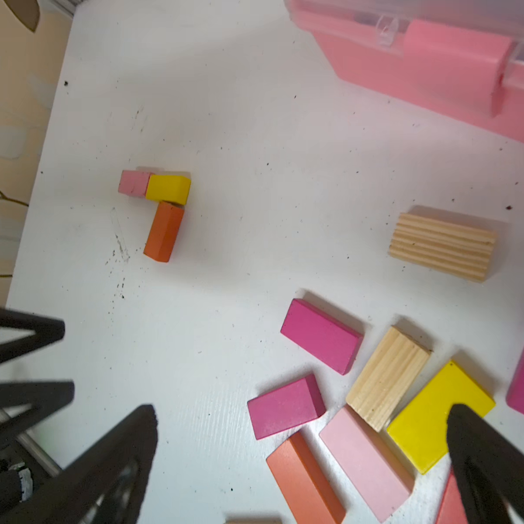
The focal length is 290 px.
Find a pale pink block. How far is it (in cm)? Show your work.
Location: (365, 459)
Endpoints: (347, 475), (389, 446)
Apparent span = √((389 - 347)² + (475 - 446)²) = 51 px
Actual span ≈ 3.3 cm
Distance = focal length × actual span / apparent span = 290 × 3.3 / 51 = 18.8 cm
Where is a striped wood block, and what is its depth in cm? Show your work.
Location: (387, 378)
Endpoints: (361, 417), (412, 338)
Apparent span = √((412 - 361)² + (417 - 338)²) = 94 px
Actual span ≈ 6.1 cm
Distance = focal length × actual span / apparent span = 290 × 6.1 / 94 = 18.8 cm
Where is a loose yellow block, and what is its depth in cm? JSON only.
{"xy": [426, 417], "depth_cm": 18.1}
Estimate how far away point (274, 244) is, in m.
0.270
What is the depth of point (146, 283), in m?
0.345
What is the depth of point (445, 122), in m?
0.216
